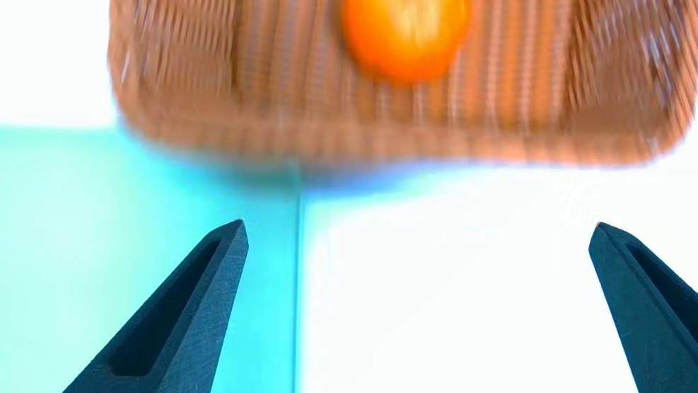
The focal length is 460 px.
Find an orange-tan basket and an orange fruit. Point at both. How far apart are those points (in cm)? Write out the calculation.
Orange-tan basket: pixel (566, 89), depth ≈ 31.4 cm
Orange fruit: pixel (406, 34), depth ≈ 28.5 cm
Difference across the image ≈ 11.5 cm
Depth difference = 31.4 - 28.5 = 2.9 cm
Total distance = sqrt(difference across the image^2 + depth difference^2) = sqrt(11.5^2 + 2.9^2) = 11.9 cm
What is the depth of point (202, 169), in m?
0.315
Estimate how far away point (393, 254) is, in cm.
31.7
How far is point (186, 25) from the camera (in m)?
0.271
